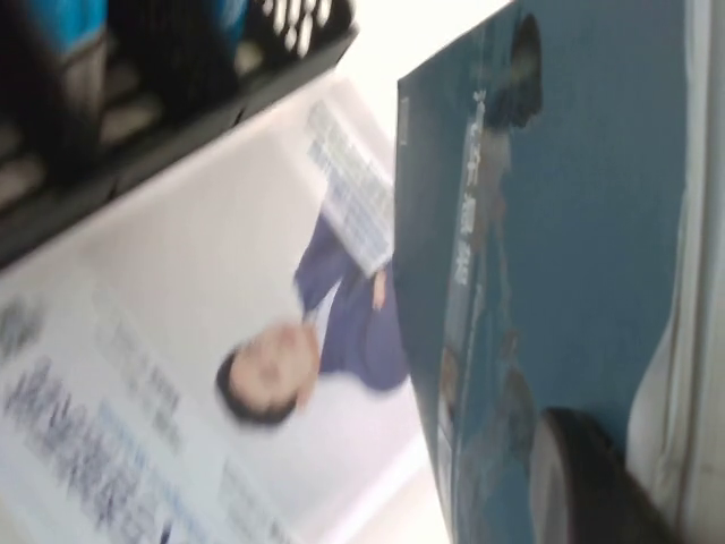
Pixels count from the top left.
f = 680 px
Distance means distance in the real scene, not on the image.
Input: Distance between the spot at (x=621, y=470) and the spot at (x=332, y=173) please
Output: 0.370 metres
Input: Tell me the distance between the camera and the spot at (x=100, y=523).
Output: 0.343 metres
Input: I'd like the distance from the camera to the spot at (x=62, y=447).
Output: 0.344 metres
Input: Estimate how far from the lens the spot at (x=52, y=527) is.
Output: 0.334 metres
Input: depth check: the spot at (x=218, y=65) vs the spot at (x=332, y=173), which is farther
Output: the spot at (x=332, y=173)
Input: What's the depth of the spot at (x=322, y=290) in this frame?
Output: 0.419 metres
